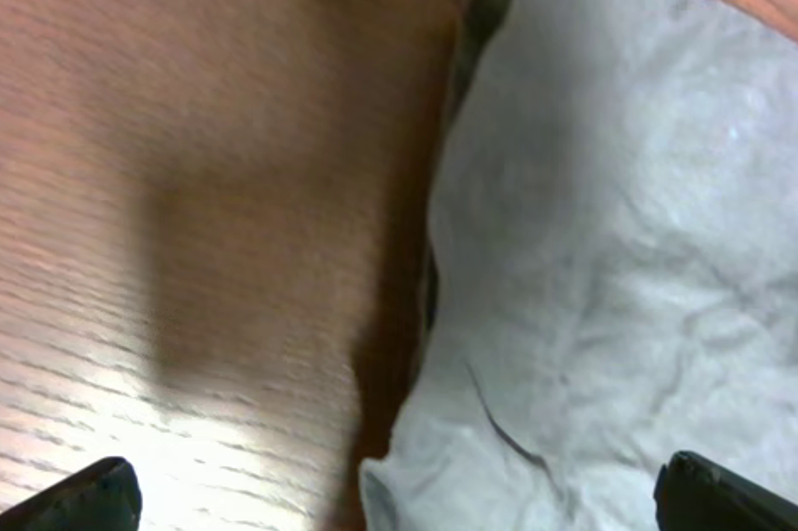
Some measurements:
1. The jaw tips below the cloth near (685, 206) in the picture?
Yes.
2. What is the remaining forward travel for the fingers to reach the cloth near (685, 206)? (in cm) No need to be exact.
That'd be 12 cm.
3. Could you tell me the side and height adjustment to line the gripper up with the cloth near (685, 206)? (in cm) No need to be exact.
The offset is 10 cm right and 1 cm up.
